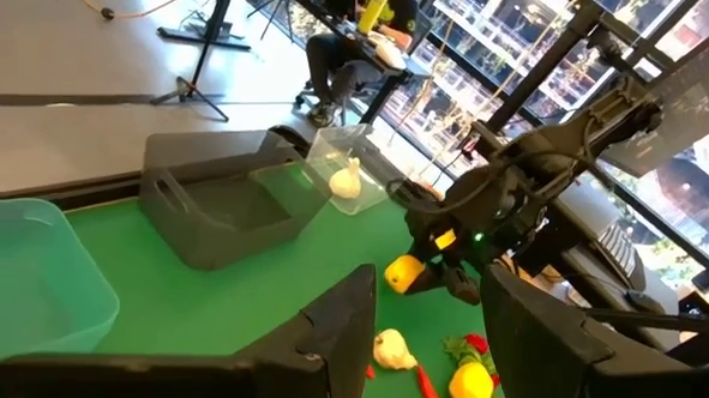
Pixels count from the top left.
- the lemon at column 470, row 387 offset above or below gripper aim (wrist camera) (inches): down by 11.6
- lateral correction for the lemon at column 470, row 387: right
- end effector to the lemon at column 470, row 387 axial (inches): 10.7
